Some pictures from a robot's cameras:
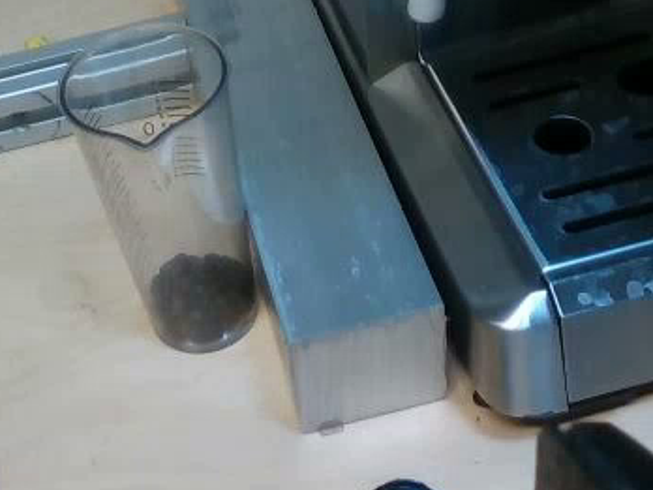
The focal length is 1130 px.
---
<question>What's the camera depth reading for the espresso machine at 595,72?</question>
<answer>410 mm</answer>
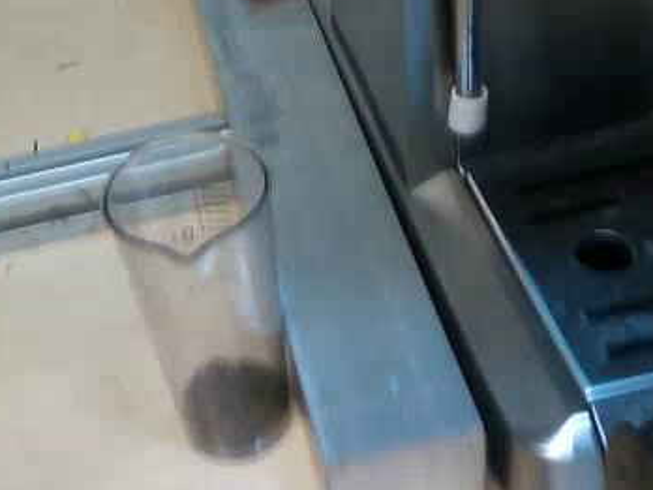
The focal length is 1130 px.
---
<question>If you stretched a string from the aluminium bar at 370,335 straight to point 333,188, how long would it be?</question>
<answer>75 mm</answer>
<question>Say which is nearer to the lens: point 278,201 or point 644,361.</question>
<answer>Point 644,361</answer>
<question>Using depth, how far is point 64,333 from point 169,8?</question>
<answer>235 mm</answer>
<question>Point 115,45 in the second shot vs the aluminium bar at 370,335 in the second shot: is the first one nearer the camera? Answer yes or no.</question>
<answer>No</answer>
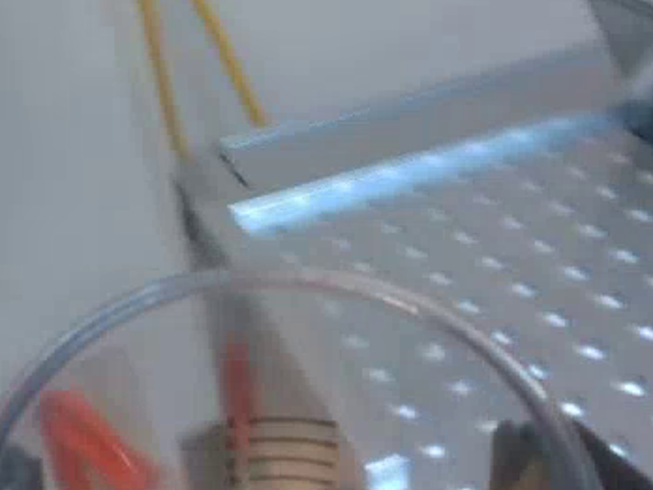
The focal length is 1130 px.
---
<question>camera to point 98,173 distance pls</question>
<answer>1181 mm</answer>
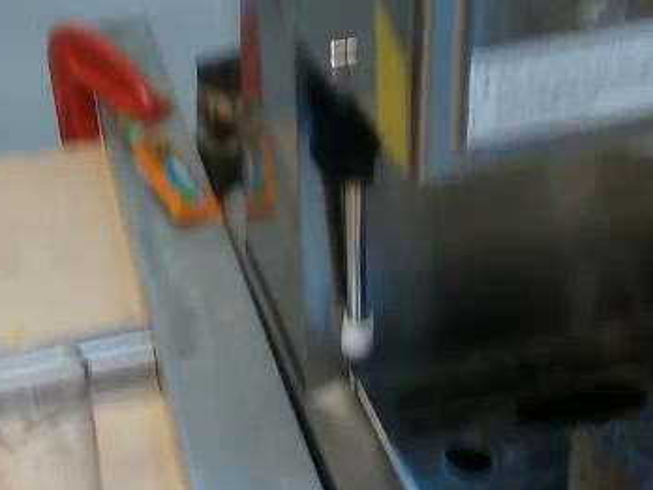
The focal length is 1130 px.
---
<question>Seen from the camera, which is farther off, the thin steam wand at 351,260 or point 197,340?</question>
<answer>Point 197,340</answer>
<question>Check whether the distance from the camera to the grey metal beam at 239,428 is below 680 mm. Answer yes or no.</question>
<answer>Yes</answer>
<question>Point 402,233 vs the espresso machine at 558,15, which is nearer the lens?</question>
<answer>The espresso machine at 558,15</answer>
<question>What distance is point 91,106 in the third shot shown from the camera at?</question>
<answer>1145 mm</answer>
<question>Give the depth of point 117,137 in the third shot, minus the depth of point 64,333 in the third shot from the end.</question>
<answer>715 mm</answer>
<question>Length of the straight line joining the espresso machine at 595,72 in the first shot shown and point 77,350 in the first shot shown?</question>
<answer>211 mm</answer>
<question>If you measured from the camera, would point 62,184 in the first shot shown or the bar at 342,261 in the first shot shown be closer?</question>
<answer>The bar at 342,261 in the first shot shown</answer>
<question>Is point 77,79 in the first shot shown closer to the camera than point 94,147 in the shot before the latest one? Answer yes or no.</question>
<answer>Yes</answer>
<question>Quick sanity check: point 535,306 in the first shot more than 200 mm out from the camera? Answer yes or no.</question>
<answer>Yes</answer>
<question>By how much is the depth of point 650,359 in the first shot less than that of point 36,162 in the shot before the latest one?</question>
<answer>790 mm</answer>
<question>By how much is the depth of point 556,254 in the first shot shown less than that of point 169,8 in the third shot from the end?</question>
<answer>268 mm</answer>
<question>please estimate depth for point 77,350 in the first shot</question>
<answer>416 mm</answer>
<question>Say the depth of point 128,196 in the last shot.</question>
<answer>623 mm</answer>
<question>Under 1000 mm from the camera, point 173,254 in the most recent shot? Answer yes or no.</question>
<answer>Yes</answer>
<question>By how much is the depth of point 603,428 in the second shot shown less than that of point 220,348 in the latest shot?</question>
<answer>174 mm</answer>
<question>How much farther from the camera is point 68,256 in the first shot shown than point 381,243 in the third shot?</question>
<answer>68 mm</answer>
